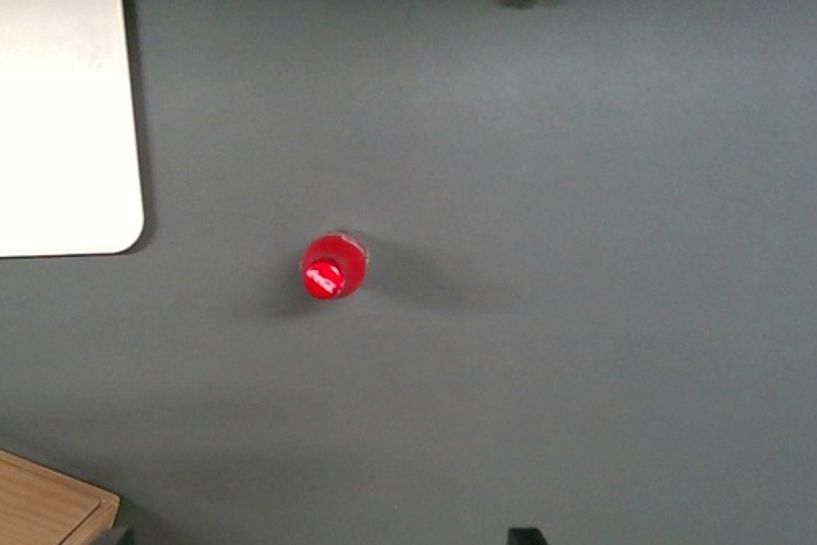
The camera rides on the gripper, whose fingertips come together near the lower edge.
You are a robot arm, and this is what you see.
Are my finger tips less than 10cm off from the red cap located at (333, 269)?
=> no
